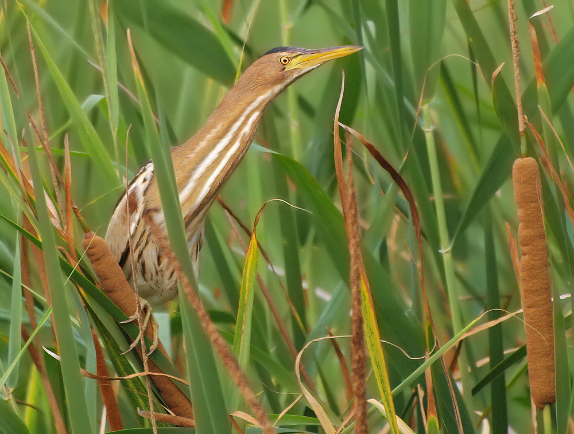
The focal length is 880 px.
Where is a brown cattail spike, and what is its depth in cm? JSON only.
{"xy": [534, 282], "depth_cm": 54.4}
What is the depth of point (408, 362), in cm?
65.3
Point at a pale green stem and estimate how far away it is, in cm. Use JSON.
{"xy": [445, 248], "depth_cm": 69.4}
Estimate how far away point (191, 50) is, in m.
0.747
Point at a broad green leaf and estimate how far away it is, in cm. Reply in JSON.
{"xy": [80, 118], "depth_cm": 66.5}
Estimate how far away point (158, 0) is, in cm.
73.1
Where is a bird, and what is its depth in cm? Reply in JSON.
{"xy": [201, 169], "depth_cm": 79.0}
